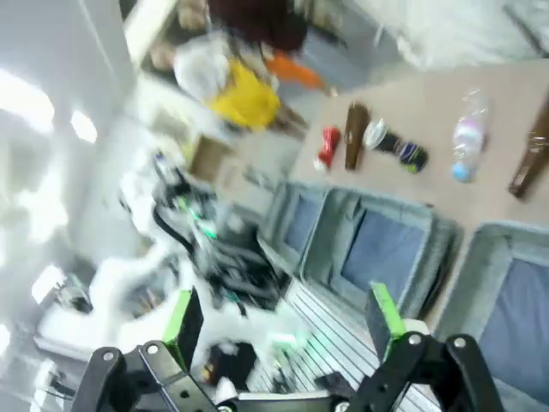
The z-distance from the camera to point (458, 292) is 0.4m.
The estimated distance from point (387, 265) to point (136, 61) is 5.2m.
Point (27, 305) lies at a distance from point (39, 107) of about 2.2m.
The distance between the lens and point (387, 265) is 0.6m.
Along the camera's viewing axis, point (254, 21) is 1.6m out.
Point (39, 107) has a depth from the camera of 2.0m.
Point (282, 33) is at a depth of 1.7m.
